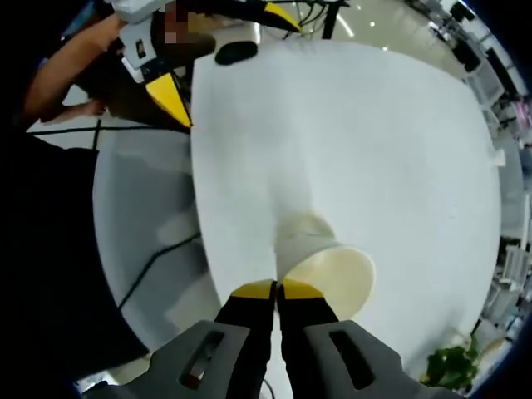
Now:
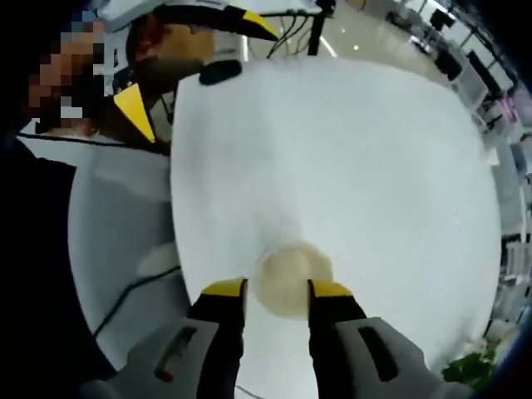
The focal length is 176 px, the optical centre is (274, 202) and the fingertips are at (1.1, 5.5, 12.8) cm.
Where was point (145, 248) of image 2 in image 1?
[166, 217]
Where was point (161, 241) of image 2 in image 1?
[181, 208]
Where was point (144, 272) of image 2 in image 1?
[166, 240]
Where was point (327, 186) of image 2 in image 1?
[338, 168]
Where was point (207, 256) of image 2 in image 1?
[227, 226]
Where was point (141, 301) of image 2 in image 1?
[165, 268]
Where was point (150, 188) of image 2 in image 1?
[171, 162]
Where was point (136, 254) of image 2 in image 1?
[159, 223]
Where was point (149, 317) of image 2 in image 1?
[171, 283]
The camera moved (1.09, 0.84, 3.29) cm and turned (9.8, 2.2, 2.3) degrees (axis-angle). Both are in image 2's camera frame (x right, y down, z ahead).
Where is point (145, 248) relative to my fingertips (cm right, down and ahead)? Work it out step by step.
Match in image 1: (166, 217)
Lens distortion: too large to triangulate
Estimated depth ≈ 22.4 cm
Right of the camera ≈ -21.2 cm
Down from the camera ≈ 7.6 cm
From the fingertips = (right, down, depth) − fingertips = (-21.2, 7.6, 22.4) − (1.1, 5.5, 12.8) = (-22.3, 2.1, 9.6) cm
Would the fingertips close on that exact spot? no
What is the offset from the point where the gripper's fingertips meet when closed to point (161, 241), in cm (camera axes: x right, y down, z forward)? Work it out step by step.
Match in image 1: (181, 208)
Lens distortion: too large to triangulate
Estimated depth ≈ 25.6 cm
Right of the camera ≈ -19.7 cm
Down from the camera ≈ 6.8 cm
From the fingertips = (right, down, depth) − fingertips = (-19.7, 6.8, 25.6) − (1.1, 5.5, 12.8) = (-20.8, 1.3, 12.8) cm
Would the fingertips close on that exact spot? no
